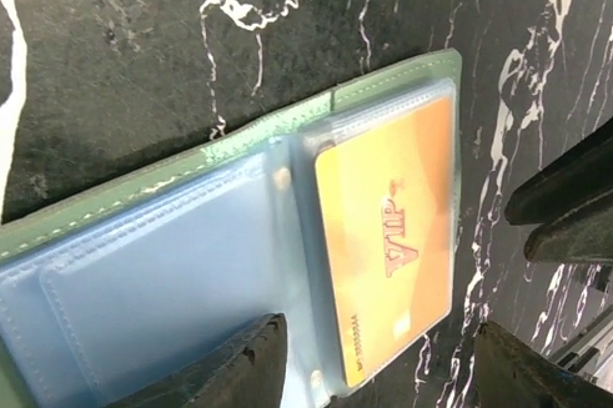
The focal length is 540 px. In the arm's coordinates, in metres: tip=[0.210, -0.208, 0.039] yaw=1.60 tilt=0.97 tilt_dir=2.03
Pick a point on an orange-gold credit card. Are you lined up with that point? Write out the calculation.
Orange-gold credit card: pixel (383, 236)
Spot straight below the gripper: (328, 307)
Offset right in the image ≈ 0.022 m
Offset up in the image ≈ 0.015 m
Image right, in the arm's axes = (cos(yaw), sin(yaw)) = (cos(1.60), sin(1.60)) = (-0.029, 1.000)
Image up, in the arm's axes = (-sin(yaw), cos(yaw)) = (-1.000, -0.029)
Move = offset right × image right + offset up × image up = 0.022 × (-0.029, 1.000) + 0.015 × (-1.000, -0.029) = (-0.016, 0.022) m
New position = tip + move = (0.210, -0.208) + (-0.016, 0.022) = (0.194, -0.186) m
Length of the move = √((-0.016)² + 0.022²) = 0.027 m
Lined up (within 0.02 m)? 0.027 ≥ 0.02, so no
